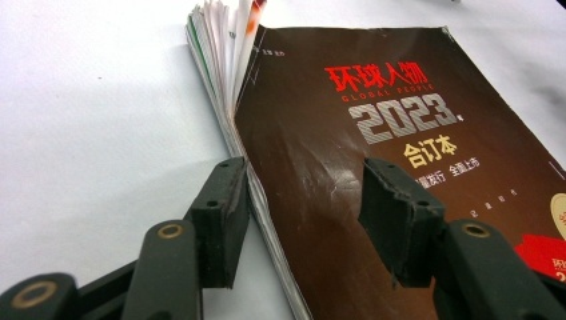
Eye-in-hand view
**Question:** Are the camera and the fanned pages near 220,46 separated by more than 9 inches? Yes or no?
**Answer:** No

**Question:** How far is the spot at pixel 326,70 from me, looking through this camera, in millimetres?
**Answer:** Roughly 160 millimetres.

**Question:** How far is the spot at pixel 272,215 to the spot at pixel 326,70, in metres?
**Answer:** I get 0.093 metres.

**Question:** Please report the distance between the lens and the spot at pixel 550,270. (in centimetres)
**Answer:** 13.3 centimetres from the camera.

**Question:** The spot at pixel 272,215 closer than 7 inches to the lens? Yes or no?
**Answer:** Yes

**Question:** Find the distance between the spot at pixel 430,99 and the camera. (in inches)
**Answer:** The depth is 7.2 inches.

